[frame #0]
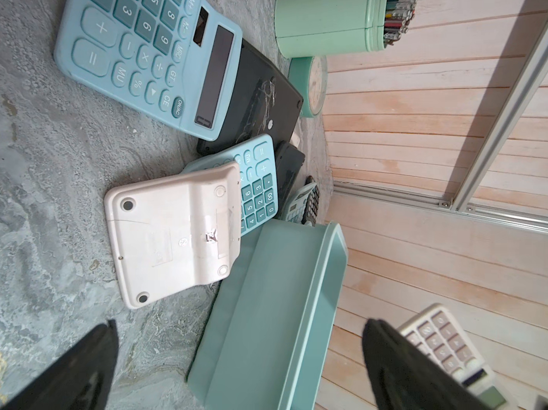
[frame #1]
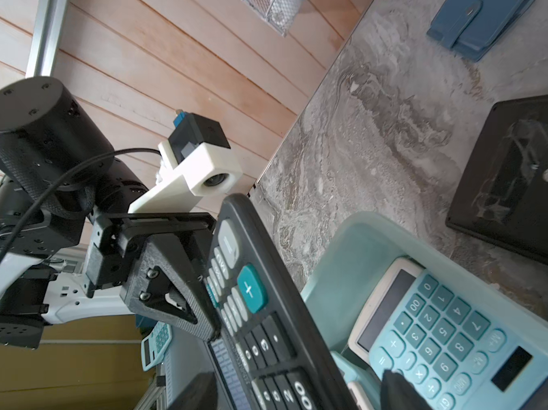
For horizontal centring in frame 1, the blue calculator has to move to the left.
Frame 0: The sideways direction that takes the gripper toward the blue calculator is left.
